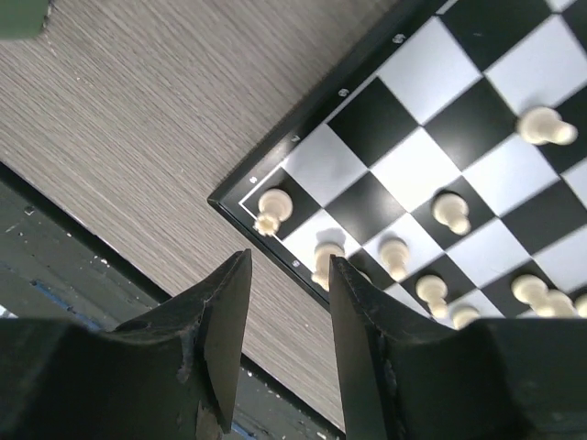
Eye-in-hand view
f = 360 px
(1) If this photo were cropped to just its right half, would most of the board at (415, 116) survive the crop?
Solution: yes
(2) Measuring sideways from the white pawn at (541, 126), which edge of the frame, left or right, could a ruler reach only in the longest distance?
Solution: left
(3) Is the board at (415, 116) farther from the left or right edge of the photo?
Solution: left
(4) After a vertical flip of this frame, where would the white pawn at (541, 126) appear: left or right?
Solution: right
